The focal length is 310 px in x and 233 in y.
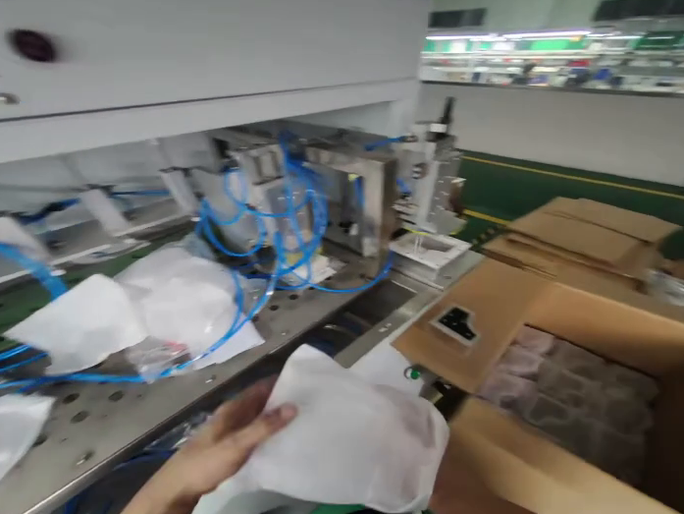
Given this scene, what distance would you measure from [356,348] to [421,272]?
30.9cm

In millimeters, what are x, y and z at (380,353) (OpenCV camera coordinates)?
(75, 247, 585)

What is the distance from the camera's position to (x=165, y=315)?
58.1 centimetres

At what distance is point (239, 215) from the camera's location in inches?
24.86

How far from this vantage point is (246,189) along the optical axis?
56.7 cm

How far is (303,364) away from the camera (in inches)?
12.53

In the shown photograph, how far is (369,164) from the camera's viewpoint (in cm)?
49.7

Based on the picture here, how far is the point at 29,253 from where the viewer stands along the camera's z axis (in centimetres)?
57.0

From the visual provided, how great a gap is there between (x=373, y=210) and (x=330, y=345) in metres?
0.507

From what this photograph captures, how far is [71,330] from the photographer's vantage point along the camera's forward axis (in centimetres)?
59.1

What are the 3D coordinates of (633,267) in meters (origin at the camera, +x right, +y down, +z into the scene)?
(1.850, 0.089, 1.857)

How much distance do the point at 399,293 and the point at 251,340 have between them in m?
0.396

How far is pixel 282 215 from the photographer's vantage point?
602mm

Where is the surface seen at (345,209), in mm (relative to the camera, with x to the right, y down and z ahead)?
(14, -199, 984)

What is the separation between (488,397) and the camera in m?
0.703
